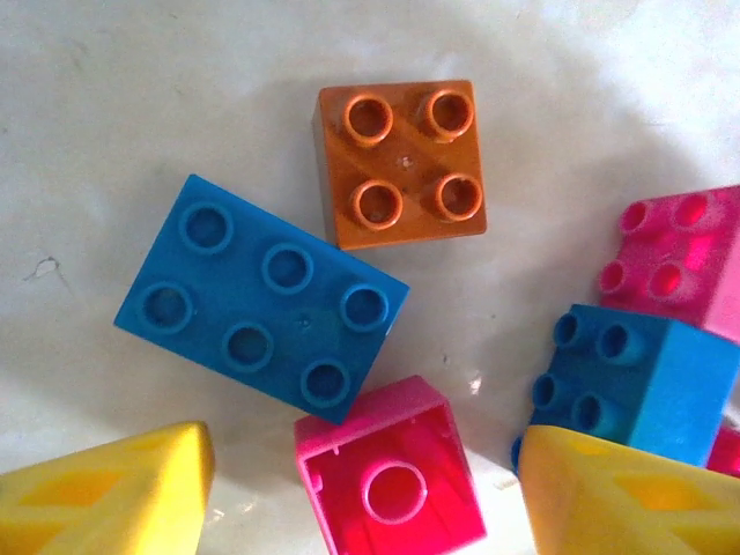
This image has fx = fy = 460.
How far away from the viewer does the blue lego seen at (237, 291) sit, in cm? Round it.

9 cm

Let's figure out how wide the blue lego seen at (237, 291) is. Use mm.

31 mm

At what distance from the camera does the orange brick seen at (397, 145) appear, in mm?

89 mm

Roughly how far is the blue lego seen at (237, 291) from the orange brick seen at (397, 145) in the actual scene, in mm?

42 mm

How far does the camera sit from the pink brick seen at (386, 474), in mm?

89 mm

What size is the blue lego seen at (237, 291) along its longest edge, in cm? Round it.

5 cm

